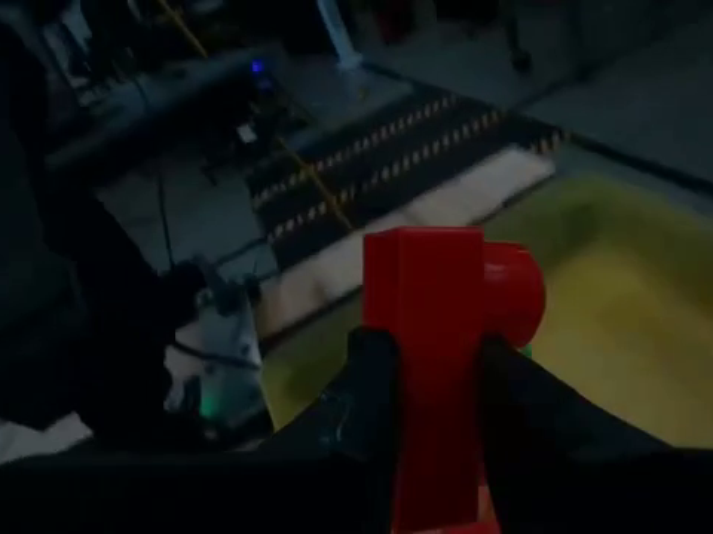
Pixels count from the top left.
The small red studded brick at pixel x=437, y=321 vs the point at x=17, y=252: is the first one nearer the camera? Reply YES or NO.
YES
Which is farther from the spot the photo was taken from, the point at x=372, y=30 or the point at x=498, y=275?
the point at x=372, y=30
Checking: how far is the point at x=20, y=361 from my camera right now? (Unit: cm)
Looks like 26.7 cm.
Depth to the point at x=372, y=451, please. (Unit: cm)
It's about 6.1 cm away.
Find the distance between the point at x=672, y=180 and the camera. (Unit: cm)
It's 165.4 cm away.
the camera and the point at x=602, y=110 more than 420 cm apart? Reply YES or NO.
NO
